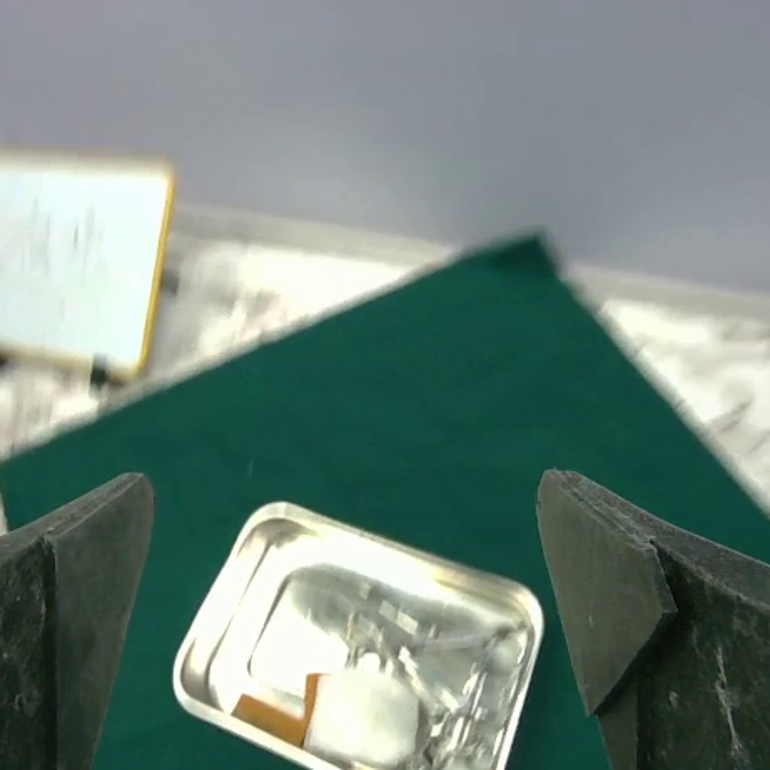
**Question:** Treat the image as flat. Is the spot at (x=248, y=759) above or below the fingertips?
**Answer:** Below

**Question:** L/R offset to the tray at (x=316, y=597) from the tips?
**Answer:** 0.037 m to the left

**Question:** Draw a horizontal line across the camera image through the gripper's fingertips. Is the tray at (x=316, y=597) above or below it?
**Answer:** Below

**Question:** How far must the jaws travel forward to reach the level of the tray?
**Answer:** Roughly 0.137 m

